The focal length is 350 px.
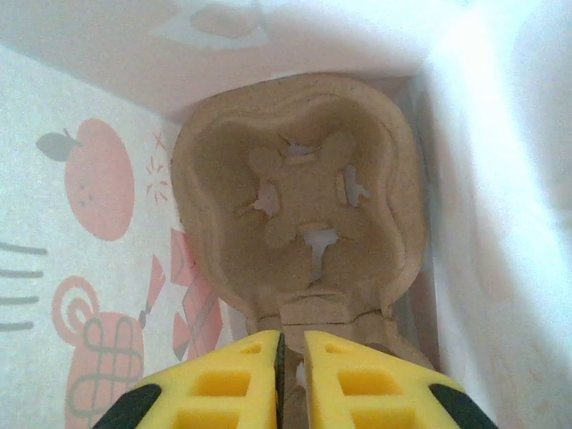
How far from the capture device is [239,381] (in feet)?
0.223

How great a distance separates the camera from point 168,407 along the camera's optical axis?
5.6cm

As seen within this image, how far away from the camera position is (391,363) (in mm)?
70

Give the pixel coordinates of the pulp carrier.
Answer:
(299, 197)

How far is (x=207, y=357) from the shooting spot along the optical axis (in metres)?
0.074

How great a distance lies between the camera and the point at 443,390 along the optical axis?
2.36 inches

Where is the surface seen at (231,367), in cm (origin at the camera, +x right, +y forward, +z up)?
(-1.1, 7.0, -3.0)

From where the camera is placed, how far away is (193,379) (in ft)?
0.217

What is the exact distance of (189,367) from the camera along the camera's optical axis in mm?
69

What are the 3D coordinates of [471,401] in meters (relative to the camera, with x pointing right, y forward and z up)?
(0.030, 0.057, -0.030)

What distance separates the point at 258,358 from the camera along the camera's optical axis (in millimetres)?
73
